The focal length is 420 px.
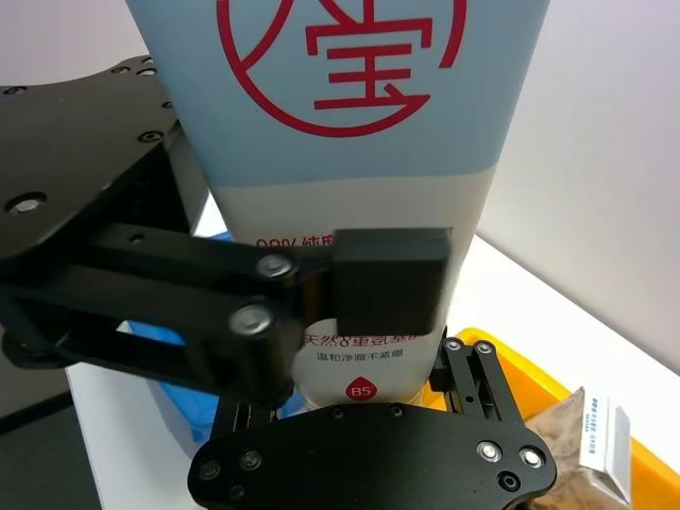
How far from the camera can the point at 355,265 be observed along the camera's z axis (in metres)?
0.08

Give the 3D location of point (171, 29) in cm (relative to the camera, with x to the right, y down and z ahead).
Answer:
(-2.5, -3.4, 6.2)

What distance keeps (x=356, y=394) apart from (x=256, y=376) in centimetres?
7.5

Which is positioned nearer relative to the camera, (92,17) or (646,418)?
(646,418)

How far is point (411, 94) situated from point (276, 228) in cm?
3.8

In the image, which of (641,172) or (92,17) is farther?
(92,17)

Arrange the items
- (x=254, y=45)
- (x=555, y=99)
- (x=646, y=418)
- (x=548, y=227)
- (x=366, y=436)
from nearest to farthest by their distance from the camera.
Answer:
1. (x=254, y=45)
2. (x=366, y=436)
3. (x=646, y=418)
4. (x=555, y=99)
5. (x=548, y=227)

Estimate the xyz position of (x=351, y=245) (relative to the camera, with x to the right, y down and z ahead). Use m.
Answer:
(0.002, -0.002, 0.079)

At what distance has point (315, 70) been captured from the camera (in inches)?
2.55

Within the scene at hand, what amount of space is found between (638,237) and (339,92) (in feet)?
1.49

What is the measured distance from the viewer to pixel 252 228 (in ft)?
0.29

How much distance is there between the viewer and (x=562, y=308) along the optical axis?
47.7 cm

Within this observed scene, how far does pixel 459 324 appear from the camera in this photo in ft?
1.46

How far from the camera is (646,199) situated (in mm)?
393

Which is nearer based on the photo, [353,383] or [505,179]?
[353,383]

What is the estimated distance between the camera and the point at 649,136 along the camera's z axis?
37.1 cm

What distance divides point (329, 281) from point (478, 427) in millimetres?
67

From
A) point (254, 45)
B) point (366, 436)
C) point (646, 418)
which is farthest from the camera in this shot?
point (646, 418)

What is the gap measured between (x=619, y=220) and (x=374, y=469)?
1.408 ft

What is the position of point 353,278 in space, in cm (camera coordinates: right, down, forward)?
(0.2, 0.5, 7.9)

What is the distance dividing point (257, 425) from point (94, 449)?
10.36 inches

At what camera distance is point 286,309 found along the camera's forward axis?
7.5 cm

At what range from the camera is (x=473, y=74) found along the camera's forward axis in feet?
0.22
